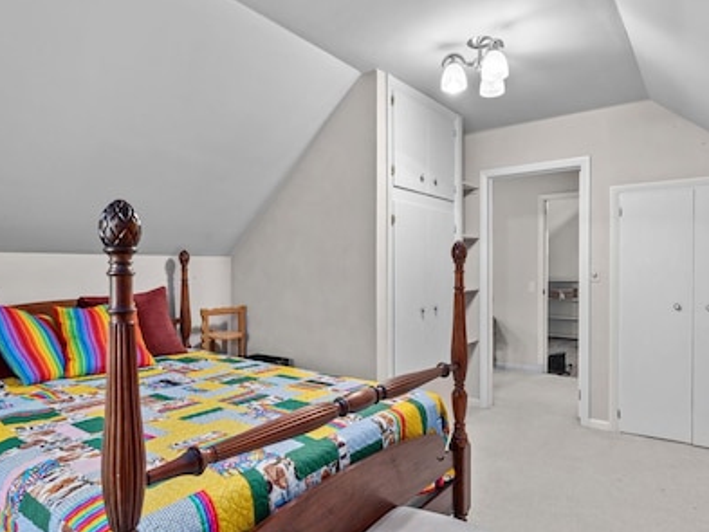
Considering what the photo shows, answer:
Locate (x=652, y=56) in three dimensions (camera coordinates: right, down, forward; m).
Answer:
(1.57, -1.10, 2.58)

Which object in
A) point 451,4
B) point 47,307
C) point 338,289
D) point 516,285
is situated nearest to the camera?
point 451,4

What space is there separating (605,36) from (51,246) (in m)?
3.42

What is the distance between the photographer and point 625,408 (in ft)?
11.5

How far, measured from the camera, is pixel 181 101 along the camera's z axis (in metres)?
2.77

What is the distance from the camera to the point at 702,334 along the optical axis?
321cm

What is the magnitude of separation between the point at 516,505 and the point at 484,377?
1798 mm

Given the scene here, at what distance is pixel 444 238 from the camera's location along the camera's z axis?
3.90 m

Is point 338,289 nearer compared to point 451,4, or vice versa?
point 451,4

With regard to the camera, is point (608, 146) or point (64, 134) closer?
point (64, 134)

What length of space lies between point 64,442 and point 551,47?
2.95m

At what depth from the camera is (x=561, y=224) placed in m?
6.27

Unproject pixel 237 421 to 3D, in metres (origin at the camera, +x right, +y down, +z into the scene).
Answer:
(-0.42, 0.56, 1.78)

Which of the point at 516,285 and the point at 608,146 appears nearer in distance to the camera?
the point at 608,146

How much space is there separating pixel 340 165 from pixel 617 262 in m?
2.14

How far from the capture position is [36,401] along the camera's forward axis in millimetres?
2063

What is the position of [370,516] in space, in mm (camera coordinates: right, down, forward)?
(54, 792, 1537)

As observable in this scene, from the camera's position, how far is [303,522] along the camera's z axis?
129 cm

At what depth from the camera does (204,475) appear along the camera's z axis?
4.14ft

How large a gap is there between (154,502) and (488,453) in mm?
2517

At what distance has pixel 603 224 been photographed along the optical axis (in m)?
3.66

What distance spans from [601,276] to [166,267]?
3.25 m

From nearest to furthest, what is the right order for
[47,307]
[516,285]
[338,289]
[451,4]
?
[451,4] → [47,307] → [338,289] → [516,285]
